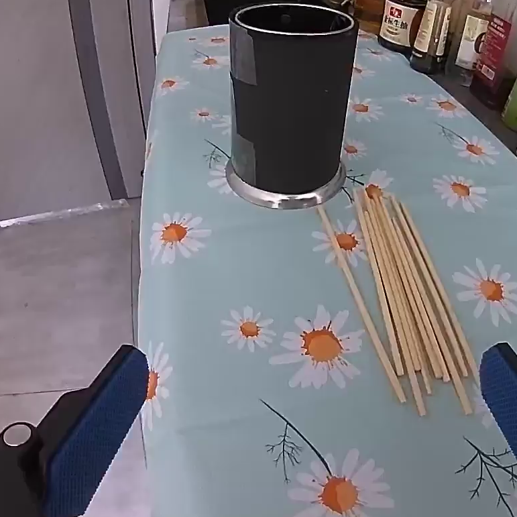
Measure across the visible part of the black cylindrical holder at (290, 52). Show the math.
True size ≈ 9.7 cm
Opposite edges: (232, 104), (347, 105)
Apparent size = sqrt((347 - 232)^2 + (105 - 104)^2) = 115 px
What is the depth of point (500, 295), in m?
0.33
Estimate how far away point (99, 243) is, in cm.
146.0
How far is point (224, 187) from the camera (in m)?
0.39
